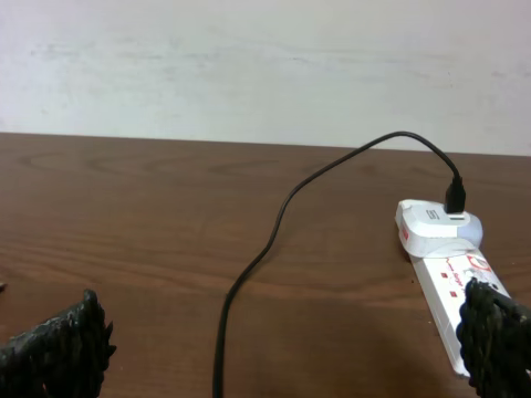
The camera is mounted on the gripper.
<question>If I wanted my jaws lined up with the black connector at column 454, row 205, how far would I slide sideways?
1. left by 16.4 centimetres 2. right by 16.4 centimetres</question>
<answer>2.</answer>
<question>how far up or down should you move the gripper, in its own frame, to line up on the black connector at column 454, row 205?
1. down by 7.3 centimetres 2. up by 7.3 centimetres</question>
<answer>1.</answer>
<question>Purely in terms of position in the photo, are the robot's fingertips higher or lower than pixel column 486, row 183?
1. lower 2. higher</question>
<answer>1.</answer>
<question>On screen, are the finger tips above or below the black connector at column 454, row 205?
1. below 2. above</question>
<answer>1.</answer>
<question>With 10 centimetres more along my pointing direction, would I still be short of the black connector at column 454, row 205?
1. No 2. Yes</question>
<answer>2.</answer>
